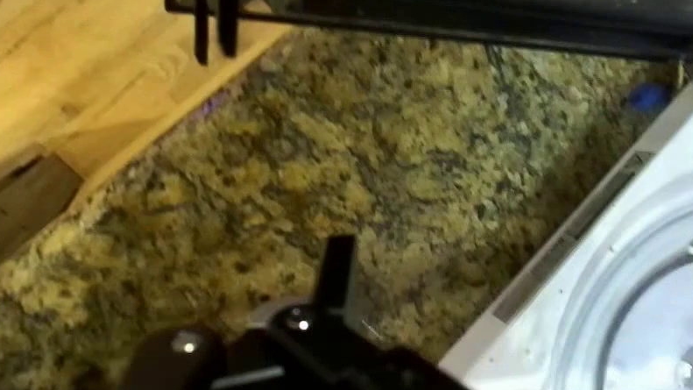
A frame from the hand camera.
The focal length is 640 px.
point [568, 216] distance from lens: 47.9 cm
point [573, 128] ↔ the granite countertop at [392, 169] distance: 14.7 cm
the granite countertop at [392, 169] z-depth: 43.1 cm
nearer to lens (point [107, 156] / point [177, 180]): Point [177, 180]
